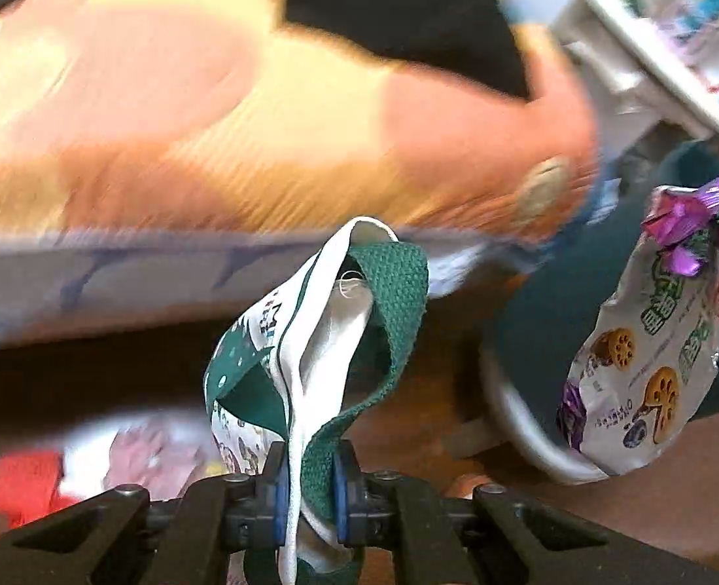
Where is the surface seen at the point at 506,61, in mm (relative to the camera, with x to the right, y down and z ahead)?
(131, -203, 385)

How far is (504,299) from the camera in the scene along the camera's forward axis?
84.0 cm

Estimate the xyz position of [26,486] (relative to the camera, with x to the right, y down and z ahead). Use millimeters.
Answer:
(-379, 216, 438)

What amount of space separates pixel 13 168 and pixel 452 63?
0.324m

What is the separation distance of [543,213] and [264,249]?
0.265 meters

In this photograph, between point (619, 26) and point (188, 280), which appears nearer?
point (188, 280)

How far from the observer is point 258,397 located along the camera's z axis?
0.443ft

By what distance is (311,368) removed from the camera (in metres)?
0.128

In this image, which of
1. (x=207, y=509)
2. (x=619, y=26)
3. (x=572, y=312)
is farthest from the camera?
(x=619, y=26)

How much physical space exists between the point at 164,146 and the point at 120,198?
41 mm

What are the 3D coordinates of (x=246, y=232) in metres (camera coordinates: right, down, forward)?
(-0.074, -0.040, 0.318)

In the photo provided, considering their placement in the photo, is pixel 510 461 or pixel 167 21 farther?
pixel 510 461

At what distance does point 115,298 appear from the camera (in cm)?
33.2

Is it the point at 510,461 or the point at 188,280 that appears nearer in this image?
the point at 188,280

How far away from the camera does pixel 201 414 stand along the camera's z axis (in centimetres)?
58.2

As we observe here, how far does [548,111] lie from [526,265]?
0.572 feet

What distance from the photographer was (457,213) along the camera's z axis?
0.387 metres

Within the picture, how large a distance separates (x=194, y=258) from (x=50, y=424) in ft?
1.224

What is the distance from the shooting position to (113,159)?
0.256m

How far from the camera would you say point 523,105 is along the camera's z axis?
0.395 metres

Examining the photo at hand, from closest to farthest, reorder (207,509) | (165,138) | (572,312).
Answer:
(207,509) < (165,138) < (572,312)

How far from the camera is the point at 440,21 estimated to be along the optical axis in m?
0.356

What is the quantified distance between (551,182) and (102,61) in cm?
37.3
